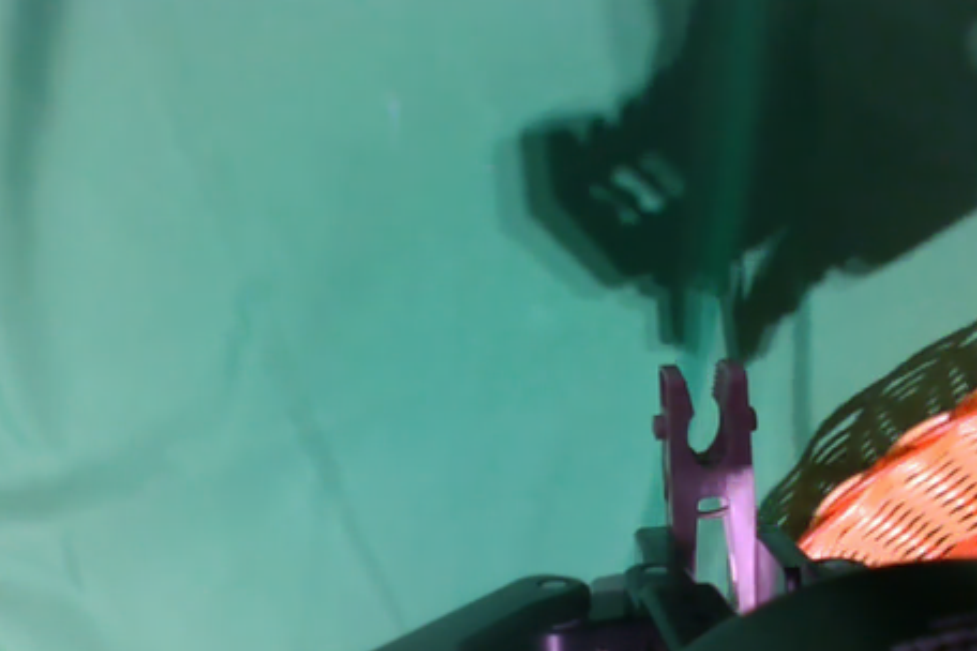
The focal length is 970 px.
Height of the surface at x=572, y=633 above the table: 176 millimeters
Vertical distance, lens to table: 280 millimeters
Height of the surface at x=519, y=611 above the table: 175 millimeters
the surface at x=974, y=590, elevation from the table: 206 millimeters
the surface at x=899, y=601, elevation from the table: 207 millimeters
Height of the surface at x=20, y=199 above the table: 0 millimeters
